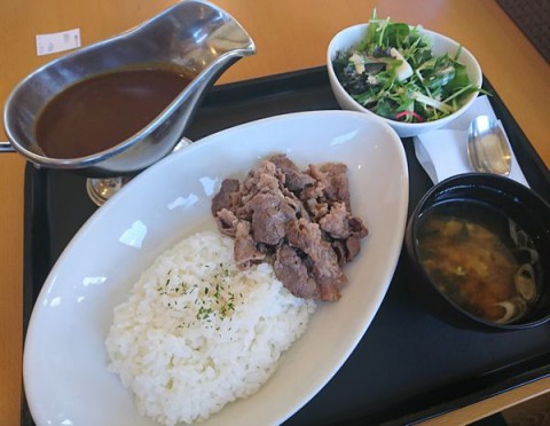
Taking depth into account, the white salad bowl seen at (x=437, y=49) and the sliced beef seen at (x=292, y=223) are 22.0 cm apart.
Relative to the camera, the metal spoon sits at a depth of 49.8 cm.
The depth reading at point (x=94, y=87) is 46.7 cm.
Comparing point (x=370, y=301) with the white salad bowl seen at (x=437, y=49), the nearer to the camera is point (x=370, y=301).
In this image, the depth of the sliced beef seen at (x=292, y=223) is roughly 43.3 cm.
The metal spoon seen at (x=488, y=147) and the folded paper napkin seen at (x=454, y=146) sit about 2.7 cm from each other.
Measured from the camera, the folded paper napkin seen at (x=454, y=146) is 50.1 cm away.
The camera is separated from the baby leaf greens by 50.5 cm.
